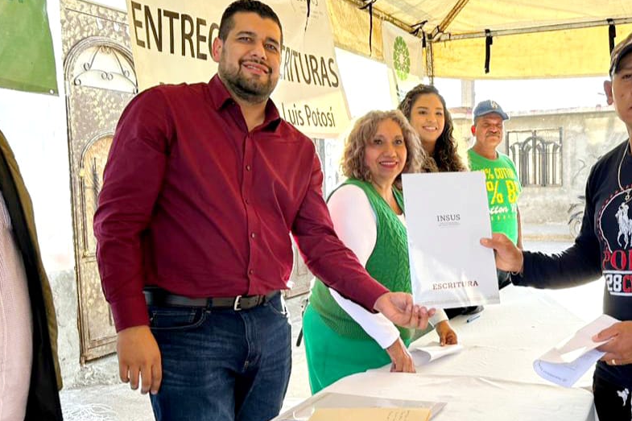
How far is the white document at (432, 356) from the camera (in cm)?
185.5
